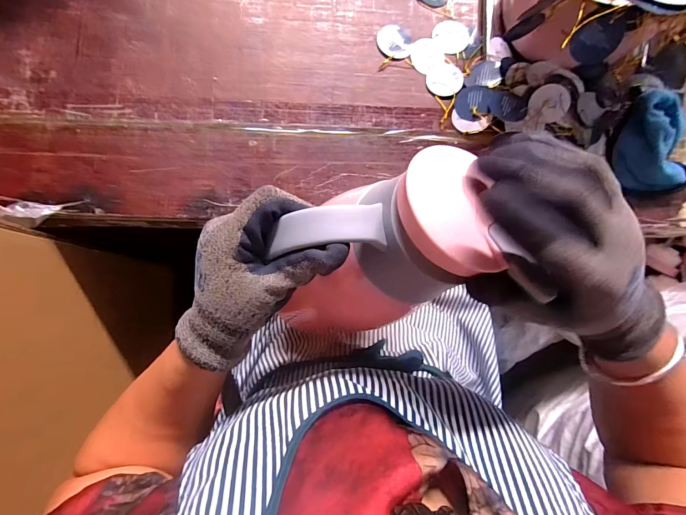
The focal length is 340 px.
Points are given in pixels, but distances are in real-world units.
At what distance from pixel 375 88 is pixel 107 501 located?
20.65 inches

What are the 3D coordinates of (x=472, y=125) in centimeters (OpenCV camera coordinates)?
(18.2, -18.5, 48.0)

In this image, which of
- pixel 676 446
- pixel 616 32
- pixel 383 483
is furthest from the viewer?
pixel 616 32

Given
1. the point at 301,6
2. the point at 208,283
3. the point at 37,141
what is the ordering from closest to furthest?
the point at 208,283 → the point at 37,141 → the point at 301,6

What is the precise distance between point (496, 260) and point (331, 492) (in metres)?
0.15

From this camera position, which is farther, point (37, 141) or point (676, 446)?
point (37, 141)

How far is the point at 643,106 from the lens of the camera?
1.502 ft

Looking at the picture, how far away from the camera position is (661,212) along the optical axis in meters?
0.50

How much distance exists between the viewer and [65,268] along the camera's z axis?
0.47 metres

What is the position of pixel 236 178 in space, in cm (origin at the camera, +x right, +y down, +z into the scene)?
(-14.1, -10.5, 45.6)

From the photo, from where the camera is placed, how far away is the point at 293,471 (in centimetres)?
19.7

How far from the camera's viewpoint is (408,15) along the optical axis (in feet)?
1.66

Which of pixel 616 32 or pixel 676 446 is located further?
pixel 616 32

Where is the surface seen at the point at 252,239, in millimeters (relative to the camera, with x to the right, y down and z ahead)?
(-58, -12, 219)

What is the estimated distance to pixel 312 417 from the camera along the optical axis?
9.10 inches

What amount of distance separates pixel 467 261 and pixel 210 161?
0.38 metres

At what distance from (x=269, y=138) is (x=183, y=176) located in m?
0.12

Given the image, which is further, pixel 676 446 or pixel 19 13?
pixel 19 13

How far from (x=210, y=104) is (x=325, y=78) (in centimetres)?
16.3

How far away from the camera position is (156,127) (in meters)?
0.46

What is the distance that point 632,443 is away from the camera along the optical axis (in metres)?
0.31

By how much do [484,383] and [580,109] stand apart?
39.4 cm

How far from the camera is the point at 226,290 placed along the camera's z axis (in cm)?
22.0
